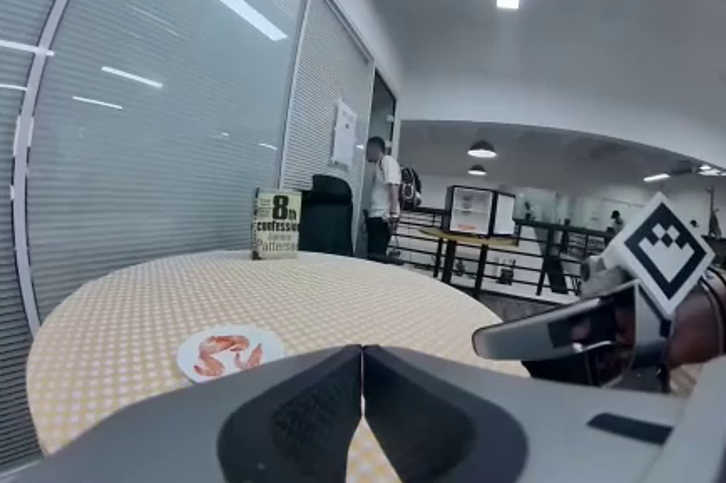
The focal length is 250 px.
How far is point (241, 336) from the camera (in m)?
0.369
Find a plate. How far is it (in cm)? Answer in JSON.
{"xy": [231, 355], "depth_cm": 32.3}
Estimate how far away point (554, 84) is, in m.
2.267
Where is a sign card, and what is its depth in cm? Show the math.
Location: (275, 223)
Endpoints: (254, 224), (299, 226)
Apparent size = √((299 − 254)² + (226 − 224)²) = 45 px
Real size ≈ 16.1 cm
Depth = focal length × real size ÷ apparent size = 250 × 16.1 ÷ 45 = 89.4 cm
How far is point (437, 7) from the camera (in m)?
2.173
